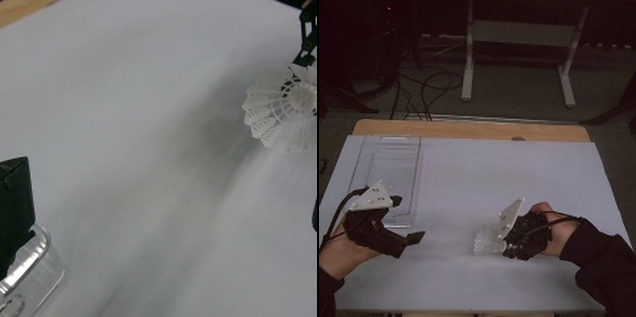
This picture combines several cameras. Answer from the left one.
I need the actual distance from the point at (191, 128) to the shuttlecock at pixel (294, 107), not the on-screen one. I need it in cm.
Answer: 11.9
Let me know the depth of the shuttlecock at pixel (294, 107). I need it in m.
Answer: 0.233
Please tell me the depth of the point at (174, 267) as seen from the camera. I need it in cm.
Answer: 23.8
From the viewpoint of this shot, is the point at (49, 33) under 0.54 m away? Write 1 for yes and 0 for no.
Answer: 1
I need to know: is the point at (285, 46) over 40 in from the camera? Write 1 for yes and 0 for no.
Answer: 0
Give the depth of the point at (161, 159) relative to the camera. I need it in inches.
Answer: 11.8
